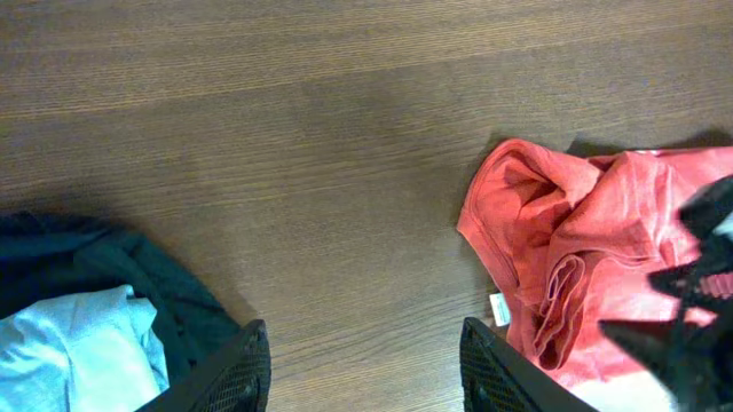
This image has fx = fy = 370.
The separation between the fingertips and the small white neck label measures 0.323 meters.
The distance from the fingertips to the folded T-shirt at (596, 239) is 0.346 meters.
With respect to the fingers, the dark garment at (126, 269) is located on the left.
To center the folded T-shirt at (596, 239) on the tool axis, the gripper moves 0.222 meters right and 0.115 meters down.
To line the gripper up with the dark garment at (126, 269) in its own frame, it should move 0.179 meters left and 0.090 meters down.
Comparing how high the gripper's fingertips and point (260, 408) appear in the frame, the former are higher.
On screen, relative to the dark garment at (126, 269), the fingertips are lower.
